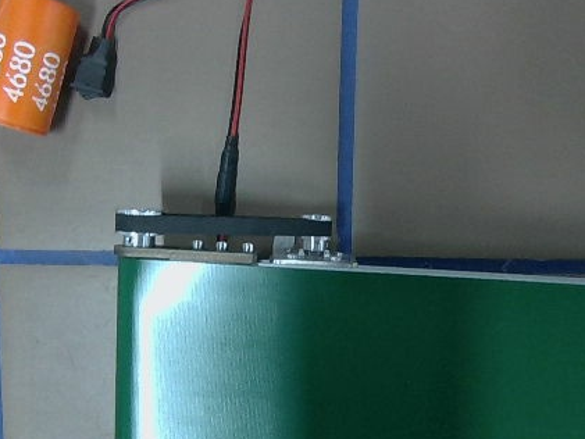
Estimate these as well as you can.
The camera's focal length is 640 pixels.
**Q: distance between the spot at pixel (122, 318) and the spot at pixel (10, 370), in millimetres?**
134 mm

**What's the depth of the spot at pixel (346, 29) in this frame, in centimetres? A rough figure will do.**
41 cm

